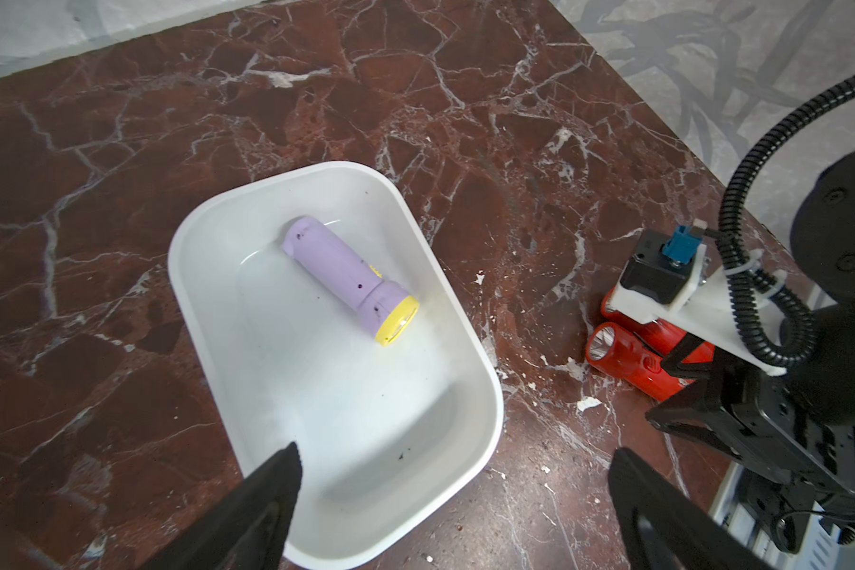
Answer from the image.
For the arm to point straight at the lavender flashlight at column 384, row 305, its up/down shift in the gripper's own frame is 1.6 inches down.
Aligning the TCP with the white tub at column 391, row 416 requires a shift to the left.
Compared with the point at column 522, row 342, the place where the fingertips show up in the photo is lower.
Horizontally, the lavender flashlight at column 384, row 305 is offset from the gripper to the left.
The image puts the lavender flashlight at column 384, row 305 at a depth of 9.9 inches.
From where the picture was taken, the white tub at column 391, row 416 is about 10.6 inches away.
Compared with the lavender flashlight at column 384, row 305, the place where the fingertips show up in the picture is lower.
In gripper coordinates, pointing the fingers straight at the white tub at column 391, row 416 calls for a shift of 2.1 inches left and 5.0 inches down.
